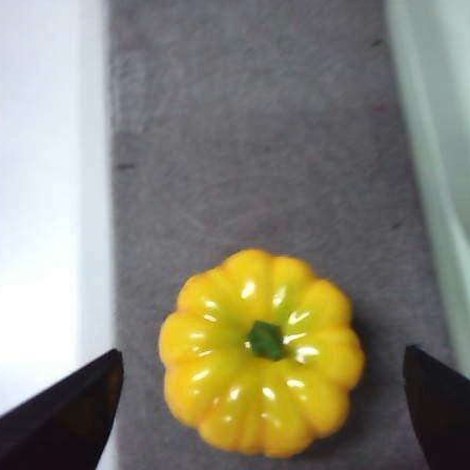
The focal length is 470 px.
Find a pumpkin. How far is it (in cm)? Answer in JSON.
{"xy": [262, 351], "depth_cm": 15.7}
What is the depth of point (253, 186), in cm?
24.5
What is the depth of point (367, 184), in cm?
24.6
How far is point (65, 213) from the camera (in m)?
0.24
